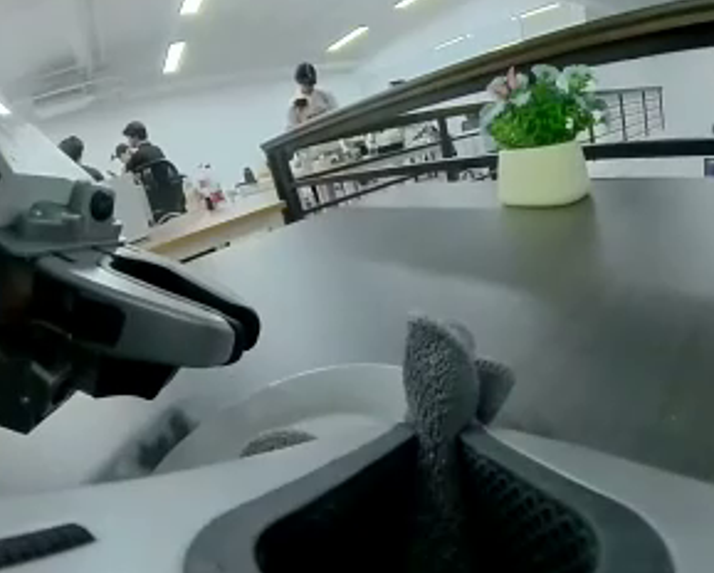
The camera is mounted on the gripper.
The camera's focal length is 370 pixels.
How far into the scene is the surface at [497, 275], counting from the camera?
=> roughly 0.294 meters
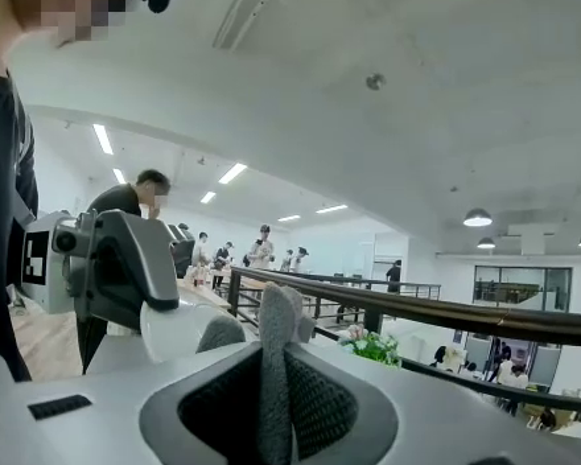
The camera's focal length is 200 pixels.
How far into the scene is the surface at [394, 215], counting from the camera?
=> roughly 3.819 meters
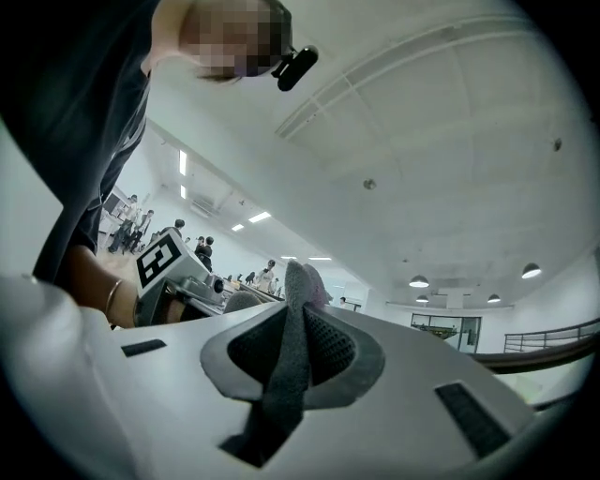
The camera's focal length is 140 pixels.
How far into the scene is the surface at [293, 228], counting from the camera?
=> roughly 2.567 meters
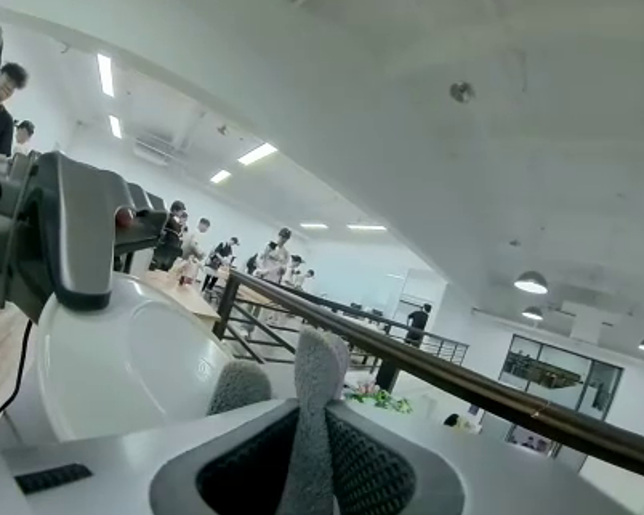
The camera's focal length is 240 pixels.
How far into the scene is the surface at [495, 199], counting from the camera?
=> roughly 3.460 meters
